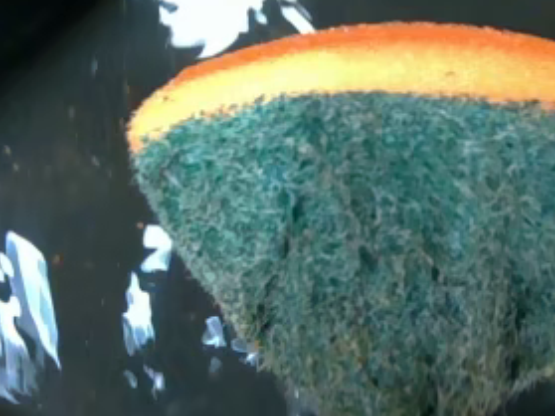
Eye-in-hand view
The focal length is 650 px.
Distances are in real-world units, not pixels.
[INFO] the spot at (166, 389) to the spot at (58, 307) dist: 3.6cm
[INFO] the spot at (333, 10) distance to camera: 16.9cm
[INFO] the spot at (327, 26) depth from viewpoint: 17.0cm
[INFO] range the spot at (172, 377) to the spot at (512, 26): 13.3cm
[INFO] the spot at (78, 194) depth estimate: 18.1cm
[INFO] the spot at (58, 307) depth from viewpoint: 18.7cm
